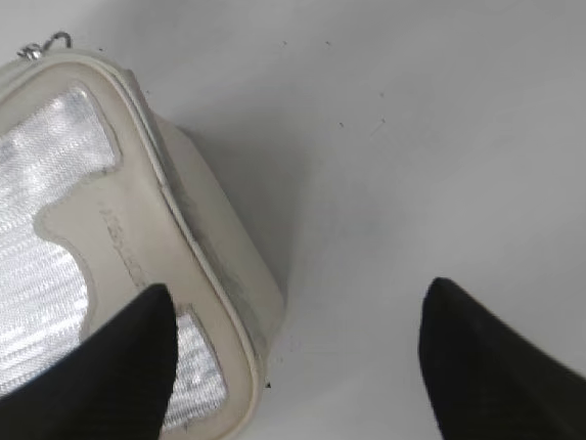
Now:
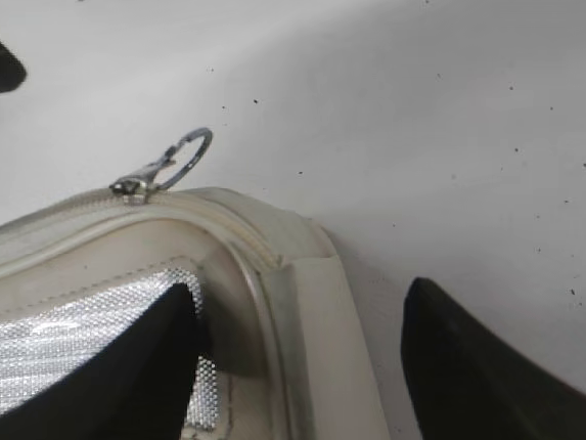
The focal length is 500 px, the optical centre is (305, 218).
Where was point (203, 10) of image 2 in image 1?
[63, 10]
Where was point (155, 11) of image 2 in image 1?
[27, 17]
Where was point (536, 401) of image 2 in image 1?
on the gripper
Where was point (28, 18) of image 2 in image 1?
out of view
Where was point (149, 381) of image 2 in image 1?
on the gripper
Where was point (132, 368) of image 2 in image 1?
on the gripper
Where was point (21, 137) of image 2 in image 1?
out of view
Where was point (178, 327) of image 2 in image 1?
on the gripper
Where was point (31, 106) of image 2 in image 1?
out of view
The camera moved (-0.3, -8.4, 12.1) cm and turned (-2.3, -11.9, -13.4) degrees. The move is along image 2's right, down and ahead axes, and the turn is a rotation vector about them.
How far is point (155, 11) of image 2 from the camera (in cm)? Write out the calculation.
Same point in image 1: (27, 17)
Lens distortion: small
Without the rotation = (27, 17) rotated by (2.3, 11.9, 13.4) degrees = (197, -34)
Shift in y = -34 - 11 = -45 px
Pixels from centre = -34 - 218 = -252 px
Depth = (focal length × move down - pixels from centre × move ahead) / shift = (500 × (-8.4) - (-252) × 12.1) / (-45) = (-4200 - (-3049.2)) / (-45) = -1150.8 / (-45) = 25.6 cm
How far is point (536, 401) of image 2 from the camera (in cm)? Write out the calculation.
Same point in image 1: it moves with the camera, so can't triangulate
Depth by eye ≈ 7.2 cm
